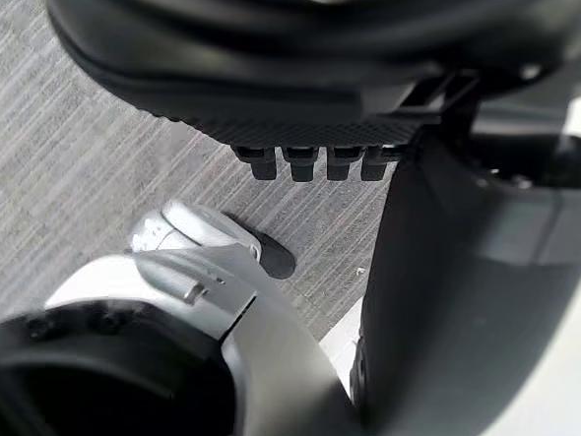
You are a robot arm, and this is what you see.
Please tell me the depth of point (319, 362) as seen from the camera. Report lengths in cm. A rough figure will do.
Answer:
8 centimetres
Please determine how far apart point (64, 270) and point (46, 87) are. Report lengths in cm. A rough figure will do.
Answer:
33 centimetres
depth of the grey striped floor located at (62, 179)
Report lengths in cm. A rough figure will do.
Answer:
57 centimetres
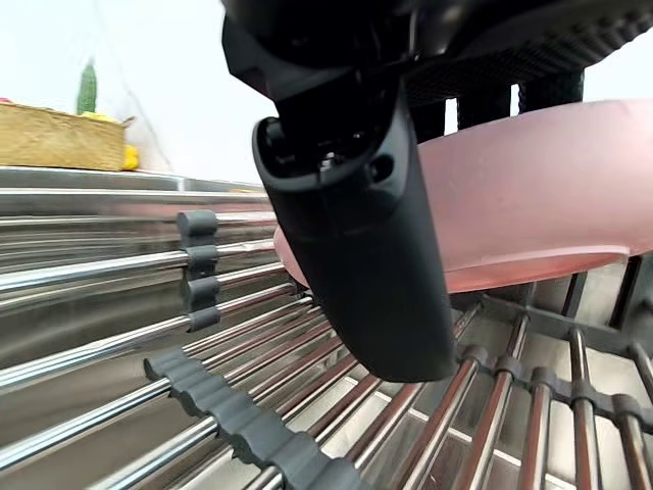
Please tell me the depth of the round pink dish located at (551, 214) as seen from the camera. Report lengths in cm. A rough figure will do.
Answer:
8 centimetres
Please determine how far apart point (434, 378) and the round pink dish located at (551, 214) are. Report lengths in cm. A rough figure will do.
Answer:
5 centimetres
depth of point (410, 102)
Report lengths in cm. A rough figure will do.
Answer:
8 centimetres
